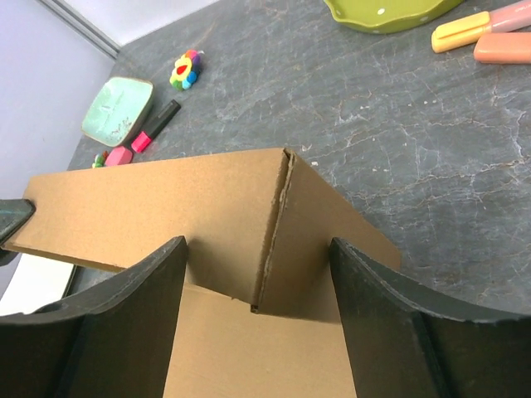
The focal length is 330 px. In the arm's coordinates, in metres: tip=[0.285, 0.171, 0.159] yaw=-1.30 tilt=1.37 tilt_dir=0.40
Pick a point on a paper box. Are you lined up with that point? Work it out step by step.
Paper box: at (257, 215)
Where the gripper would land if lowered vertically: (259, 245)
Gap right in the image ~ 0.015 m
Gap up in the image ~ 0.002 m
Image right, in the arm's axes = (cos(yaw), sin(yaw)) = (cos(-1.30), sin(-1.30)) = (0.267, -0.964)
Image up, in the arm's axes = (-sin(yaw), cos(yaw)) = (0.964, 0.267)
Move = gap right * image right + gap up * image up = 0.015 * (0.267, -0.964) + 0.002 * (0.964, 0.267) = (0.006, -0.014) m
Target = tip + move = (0.285, 0.171) + (0.006, -0.014) = (0.291, 0.157) m
Distance to move = sqrt(0.006**2 + (-0.014)**2) = 0.015 m
Lined up (within 0.02 m)? 0.015 < 0.02, so yes
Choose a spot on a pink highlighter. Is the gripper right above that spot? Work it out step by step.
Pink highlighter: at (461, 32)
Where the gripper would land if lowered vertically: (259, 245)
Gap right in the image ~ 0.127 m
Gap up in the image ~ 0.213 m
Image right, in the arm's axes = (cos(yaw), sin(yaw)) = (cos(-1.30), sin(-1.30)) = (0.267, -0.964)
Image up, in the arm's axes = (-sin(yaw), cos(yaw)) = (0.964, 0.267)
Move = gap right * image right + gap up * image up = 0.127 * (0.267, -0.964) + 0.213 * (0.964, 0.267) = (0.239, -0.066) m
Target = tip + move = (0.285, 0.171) + (0.239, -0.066) = (0.524, 0.105) m
Distance to move = sqrt(0.239**2 + (-0.066)**2) = 0.248 m
Lined up (within 0.02 m)? 0.248 >= 0.02, so no
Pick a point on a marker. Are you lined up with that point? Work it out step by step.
Marker: at (158, 123)
Where the gripper would land if lowered vertically: (259, 245)
Gap right in the image ~ -0.288 m
Gap up in the image ~ 0.301 m
Image right, in the arm's axes = (cos(yaw), sin(yaw)) = (cos(-1.30), sin(-1.30)) = (0.267, -0.964)
Image up, in the arm's axes = (-sin(yaw), cos(yaw)) = (0.964, 0.267)
Move = gap right * image right + gap up * image up = -0.288 * (0.267, -0.964) + 0.301 * (0.964, 0.267) = (0.213, 0.358) m
Target = tip + move = (0.285, 0.171) + (0.213, 0.358) = (0.498, 0.529) m
Distance to move = sqrt(0.213**2 + 0.358**2) = 0.417 m
Lined up (within 0.02 m)? 0.417 >= 0.02, so no
